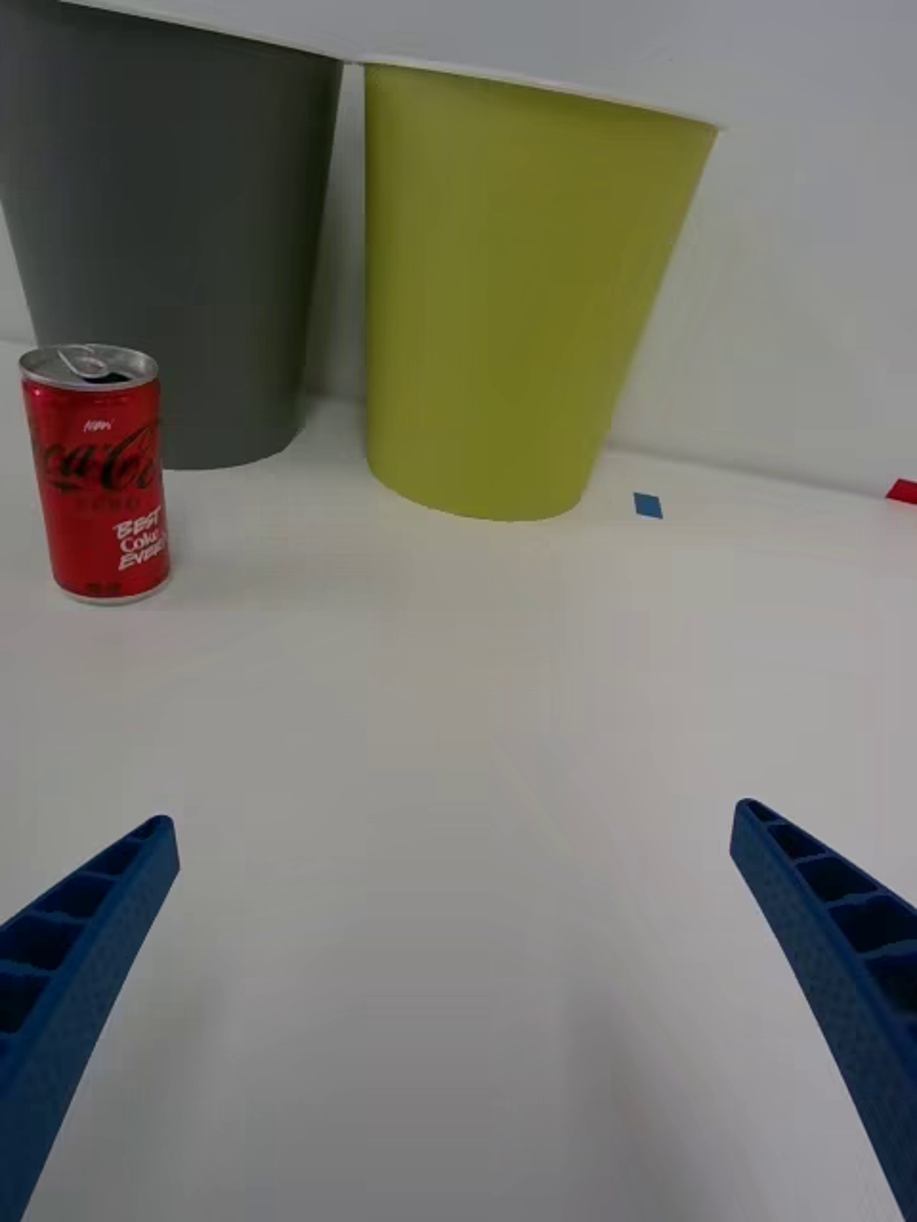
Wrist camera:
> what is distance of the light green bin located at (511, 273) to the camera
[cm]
38.8 cm.
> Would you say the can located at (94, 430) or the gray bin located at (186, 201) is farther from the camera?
The gray bin.
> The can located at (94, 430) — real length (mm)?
112 mm.
